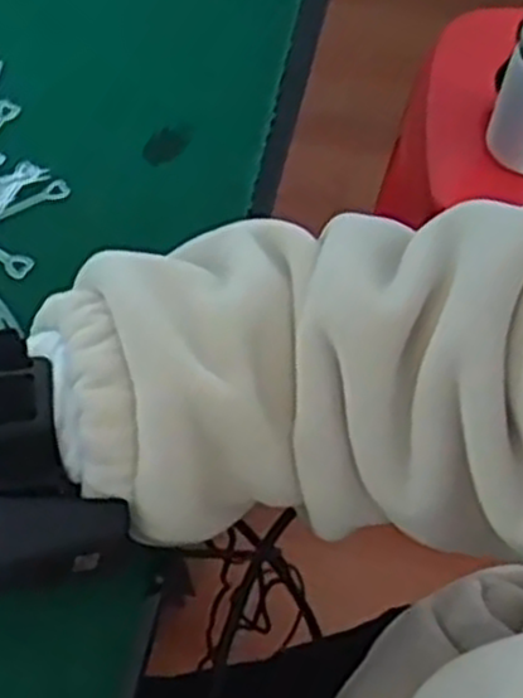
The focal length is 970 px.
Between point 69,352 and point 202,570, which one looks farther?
point 202,570

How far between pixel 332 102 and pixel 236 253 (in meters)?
1.105

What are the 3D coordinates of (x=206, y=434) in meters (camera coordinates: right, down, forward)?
(-0.021, 0.032, 0.365)

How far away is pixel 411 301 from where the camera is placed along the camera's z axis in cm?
34.7

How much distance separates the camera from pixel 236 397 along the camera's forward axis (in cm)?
36.4

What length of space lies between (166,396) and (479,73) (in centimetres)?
61.9

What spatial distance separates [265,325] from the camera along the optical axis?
37.3 centimetres

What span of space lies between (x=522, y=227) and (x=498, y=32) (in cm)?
58.7

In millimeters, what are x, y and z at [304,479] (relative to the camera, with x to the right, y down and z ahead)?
(17, 52, 385)

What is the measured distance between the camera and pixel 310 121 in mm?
1448

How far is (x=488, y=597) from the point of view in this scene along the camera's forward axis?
0.479 meters

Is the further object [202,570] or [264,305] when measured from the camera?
[202,570]

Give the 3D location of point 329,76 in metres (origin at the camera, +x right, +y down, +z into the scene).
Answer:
(0.101, -0.405, 1.433)

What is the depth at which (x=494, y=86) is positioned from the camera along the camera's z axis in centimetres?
84.8

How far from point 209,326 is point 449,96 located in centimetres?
59.2

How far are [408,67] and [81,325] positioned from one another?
117.4cm

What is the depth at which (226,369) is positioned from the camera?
1.196 feet

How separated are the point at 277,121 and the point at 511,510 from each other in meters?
0.261

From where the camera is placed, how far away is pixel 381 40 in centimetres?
143.8

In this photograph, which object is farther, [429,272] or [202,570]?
[202,570]

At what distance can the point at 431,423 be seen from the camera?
1.132 feet
